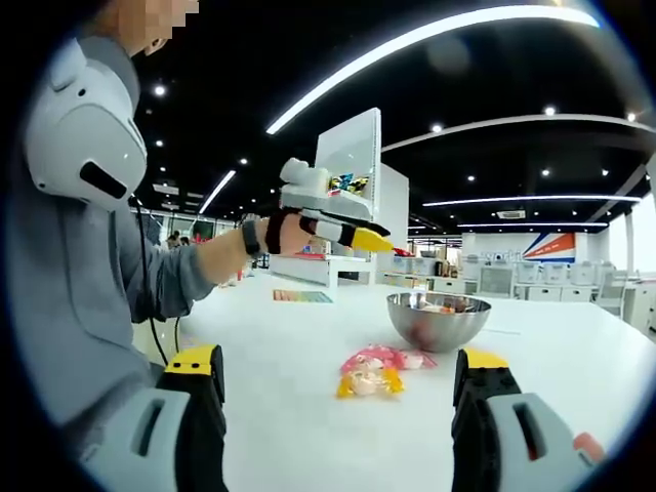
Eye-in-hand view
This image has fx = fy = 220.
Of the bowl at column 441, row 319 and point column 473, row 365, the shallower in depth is point column 473, row 365.
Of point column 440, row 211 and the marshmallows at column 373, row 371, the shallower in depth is the marshmallows at column 373, row 371.
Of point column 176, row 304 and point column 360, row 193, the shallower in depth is point column 176, row 304.
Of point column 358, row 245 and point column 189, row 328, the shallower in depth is point column 358, row 245.
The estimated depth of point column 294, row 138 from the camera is 334.4 cm.
